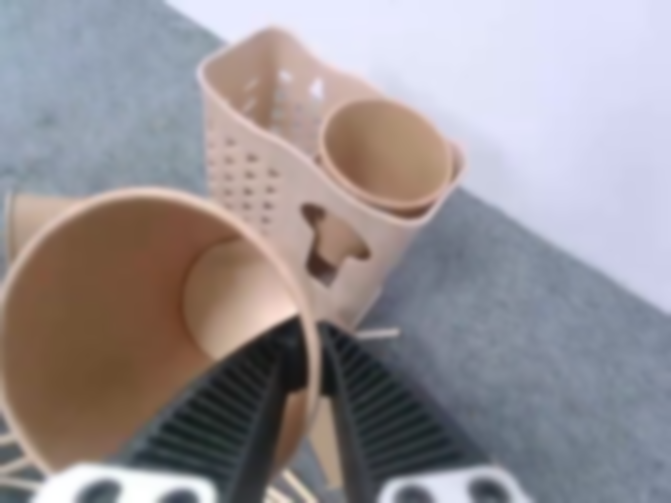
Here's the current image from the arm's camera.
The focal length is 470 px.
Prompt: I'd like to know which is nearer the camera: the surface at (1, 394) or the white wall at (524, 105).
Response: The surface at (1, 394).

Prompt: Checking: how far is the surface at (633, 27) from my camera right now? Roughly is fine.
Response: 13 inches.

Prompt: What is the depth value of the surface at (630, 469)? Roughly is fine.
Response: 14 inches.

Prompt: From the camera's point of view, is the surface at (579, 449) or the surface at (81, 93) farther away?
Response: The surface at (81, 93).

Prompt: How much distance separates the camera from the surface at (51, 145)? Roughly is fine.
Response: 15 inches.

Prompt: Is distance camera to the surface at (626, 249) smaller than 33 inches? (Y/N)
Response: Y.

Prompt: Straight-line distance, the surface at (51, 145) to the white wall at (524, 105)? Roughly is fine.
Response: 16 inches.

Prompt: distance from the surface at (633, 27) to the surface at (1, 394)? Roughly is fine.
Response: 16 inches.

